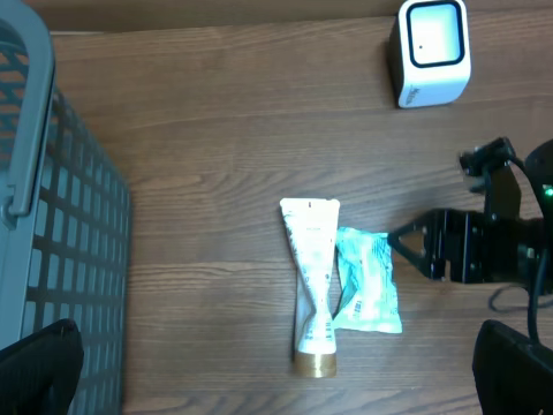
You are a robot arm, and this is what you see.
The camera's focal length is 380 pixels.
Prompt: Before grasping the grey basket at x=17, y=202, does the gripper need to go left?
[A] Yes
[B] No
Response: A

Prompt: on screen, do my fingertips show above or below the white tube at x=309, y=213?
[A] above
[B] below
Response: B

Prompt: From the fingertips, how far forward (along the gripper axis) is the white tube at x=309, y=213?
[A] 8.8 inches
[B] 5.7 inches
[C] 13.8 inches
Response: C

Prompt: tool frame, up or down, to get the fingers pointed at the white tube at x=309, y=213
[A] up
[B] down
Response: B

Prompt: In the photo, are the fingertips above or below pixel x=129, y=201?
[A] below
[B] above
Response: A

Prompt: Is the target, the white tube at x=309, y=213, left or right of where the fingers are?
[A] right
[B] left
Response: A

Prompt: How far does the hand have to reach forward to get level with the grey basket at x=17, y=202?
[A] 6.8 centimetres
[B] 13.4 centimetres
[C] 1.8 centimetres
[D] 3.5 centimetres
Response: B

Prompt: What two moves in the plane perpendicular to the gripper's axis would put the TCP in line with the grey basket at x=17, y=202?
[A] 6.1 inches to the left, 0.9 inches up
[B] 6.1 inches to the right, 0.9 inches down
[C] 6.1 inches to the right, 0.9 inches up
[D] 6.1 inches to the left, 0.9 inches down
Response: D

